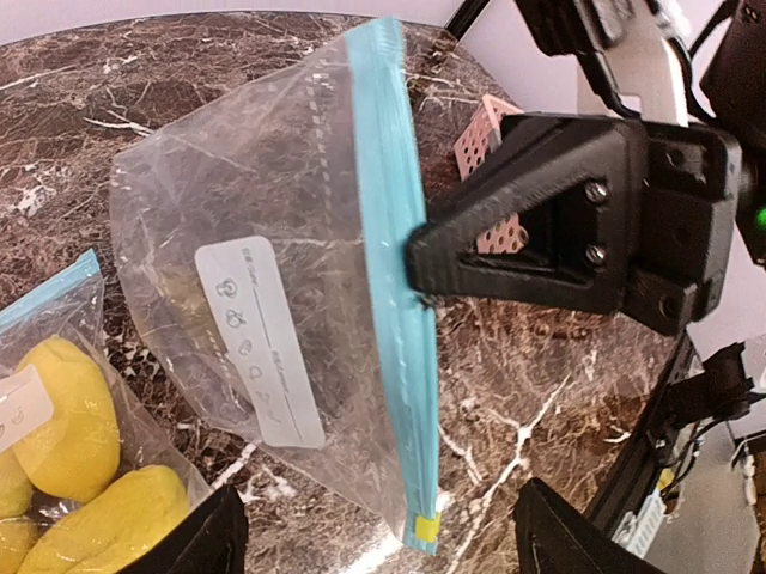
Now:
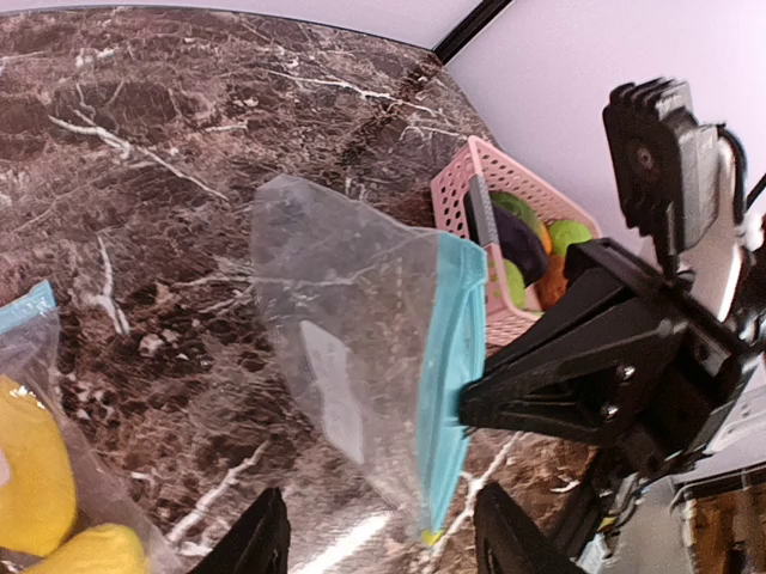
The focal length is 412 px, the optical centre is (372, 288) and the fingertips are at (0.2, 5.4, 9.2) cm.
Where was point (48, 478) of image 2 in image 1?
[95, 418]
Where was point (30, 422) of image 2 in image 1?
[77, 373]
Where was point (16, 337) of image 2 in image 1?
[64, 299]
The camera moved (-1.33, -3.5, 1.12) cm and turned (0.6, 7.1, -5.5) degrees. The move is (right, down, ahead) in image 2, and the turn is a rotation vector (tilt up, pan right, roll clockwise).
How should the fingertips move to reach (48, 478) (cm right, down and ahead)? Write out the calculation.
Match in image 1: (95, 418)
Lens distortion: too large to triangulate
Estimated depth: about 13.0 cm
Right of the camera: about -14.5 cm
Down from the camera: about 8.5 cm
Offset = (right, down, depth) - fingertips = (-14.5, 8.5, 13.0) - (0.2, 5.4, 9.2) = (-14.7, 3.1, 3.8) cm
Is that point where the fingertips would close? no
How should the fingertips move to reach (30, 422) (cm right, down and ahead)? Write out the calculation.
Match in image 1: (77, 373)
Lens distortion: too large to triangulate
Estimated depth: about 13.7 cm
Right of the camera: about -15.9 cm
Down from the camera: about 6.2 cm
Offset = (right, down, depth) - fingertips = (-15.9, 6.2, 13.7) - (0.2, 5.4, 9.2) = (-16.1, 0.8, 4.5) cm
Is that point where the fingertips would close? no
